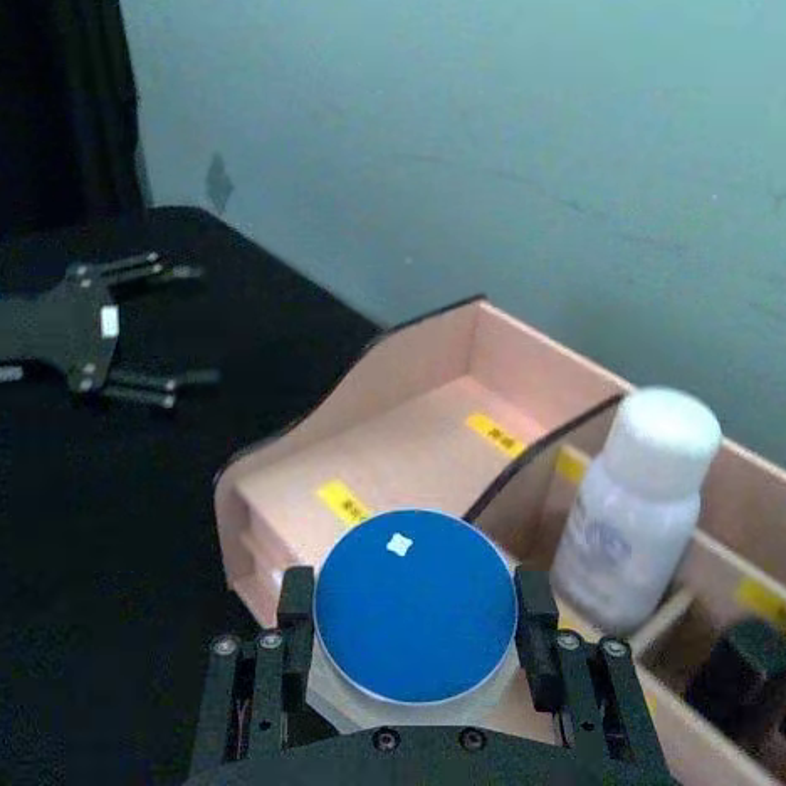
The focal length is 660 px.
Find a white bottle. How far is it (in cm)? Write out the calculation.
Position in the image: (632, 518)
Opposite edges: (583, 482), (691, 534)
Span in the image = sqrt((691 - 583)^2 + (534 - 482)^2) = 120 px
Real span: about 4.2 cm
Distance from the camera = focal length * real span / span in the image = 660 * 4.2 / 120 = 23.1 cm
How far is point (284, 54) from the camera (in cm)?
61.2
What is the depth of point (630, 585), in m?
0.25
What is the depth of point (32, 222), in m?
0.89
